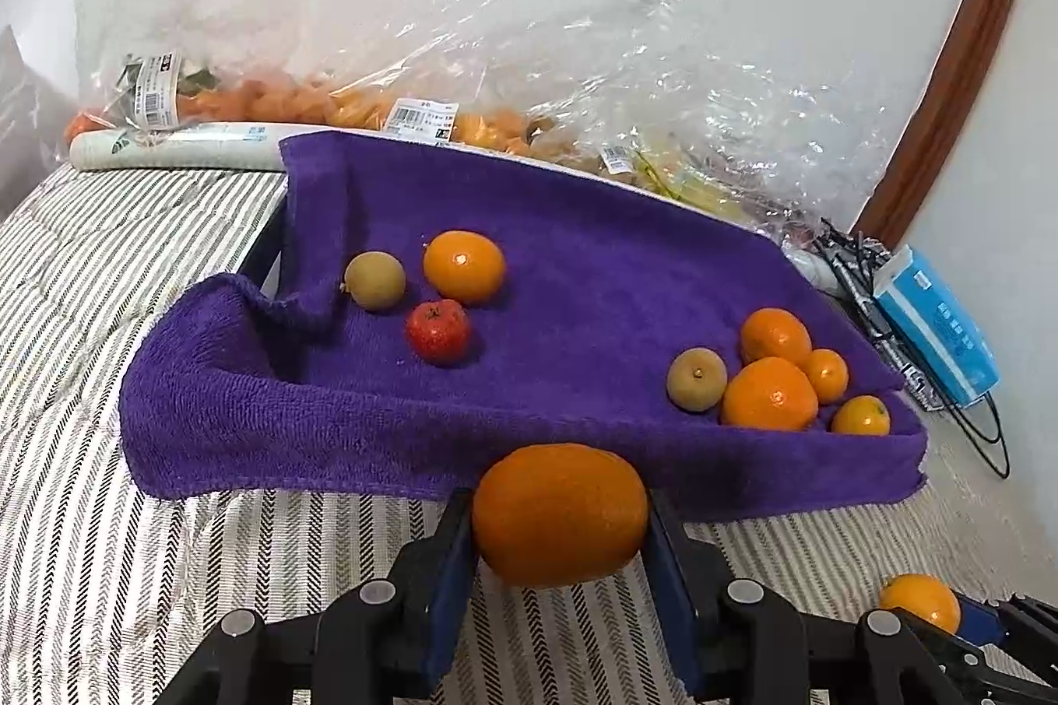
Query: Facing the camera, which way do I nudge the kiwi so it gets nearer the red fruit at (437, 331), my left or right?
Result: Right.
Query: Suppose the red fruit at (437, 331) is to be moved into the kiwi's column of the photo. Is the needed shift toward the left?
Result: No.
